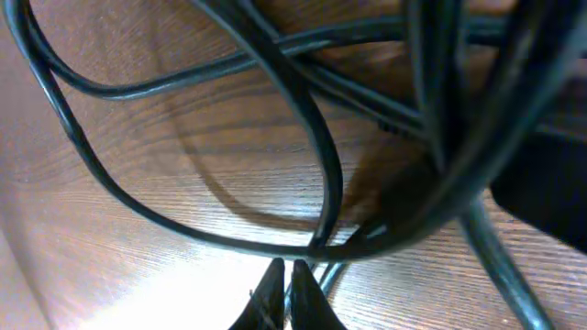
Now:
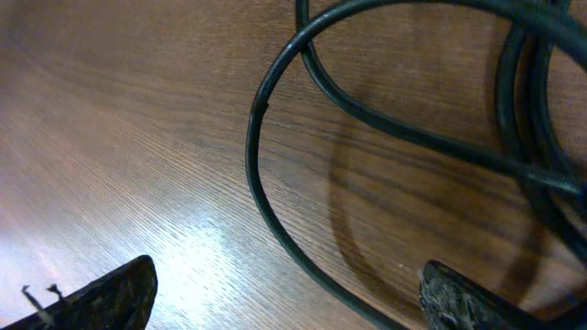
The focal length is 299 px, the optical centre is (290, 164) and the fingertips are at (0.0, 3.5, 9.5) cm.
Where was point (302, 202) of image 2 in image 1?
[183, 182]
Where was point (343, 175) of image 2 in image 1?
[189, 142]
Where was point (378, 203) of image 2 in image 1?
[215, 151]
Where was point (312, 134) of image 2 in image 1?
[154, 123]
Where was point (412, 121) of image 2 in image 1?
[192, 64]
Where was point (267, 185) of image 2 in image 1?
[157, 183]
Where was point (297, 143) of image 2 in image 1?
[152, 137]
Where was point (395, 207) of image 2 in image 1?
[225, 147]
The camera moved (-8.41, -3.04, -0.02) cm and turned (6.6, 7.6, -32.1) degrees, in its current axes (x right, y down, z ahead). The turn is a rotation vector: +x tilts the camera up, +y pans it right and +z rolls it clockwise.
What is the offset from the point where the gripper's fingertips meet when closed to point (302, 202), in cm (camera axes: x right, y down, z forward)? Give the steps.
Match in image 1: (183, 182)
Lens distortion: small
Corrected for the turn = (183, 182) rotated by (-6.6, -7.6, 32.1) degrees = (135, 142)
Parallax in x = 135 - 302 = -167 px
Pixels from centre = 135 - 290 = -155 px
Depth = (focal length * move right - pixels from centre * move ahead) / parallax = (299 * (-8.41) - (-155) * (-0.02)) / (-167) = (-2514.59 - 3.1) / (-167) = -2517.69 / (-167) = 15.1 cm
Right of the camera = (x - centre x) * depth / focal length = (302 - 290) * 15.1 / 299 = 0.6 cm
Down from the camera = (y - centre y) * depth / focal length = (202 - 164) * 15.1 / 299 = 1.9 cm
From the fingertips = (right, down, depth) - fingertips = (0.6, 1.9, 15.1) - (0.0, 3.5, 9.5) = (0.6, -1.6, 5.6) cm
Between the fingers? no
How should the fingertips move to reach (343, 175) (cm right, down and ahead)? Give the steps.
Match in image 1: (189, 142)
Lens distortion: small
Corrected for the turn = (189, 142) rotated by (-6.6, -7.6, 32.1) degrees = (165, 111)
Parallax in x = 165 - 343 = -178 px
Pixels from centre = 165 - 290 = -125 px
Depth = (focal length * move right - pixels from centre * move ahead) / parallax = (299 * (-8.41) - (-125) * (-0.02)) / (-178) = (-2514.59 - 2.5) / (-178) = -2517.09 / (-178) = 14.1 cm
Right of the camera = (x - centre x) * depth / focal length = (343 - 290) * 14.1 / 299 = 2.5 cm
Down from the camera = (y - centre y) * depth / focal length = (175 - 164) * 14.1 / 299 = 0.5 cm
From the fingertips = (right, down, depth) - fingertips = (2.5, 0.5, 14.1) - (0.0, 3.5, 9.5) = (2.5, -3.0, 4.6) cm
Between the fingers? no
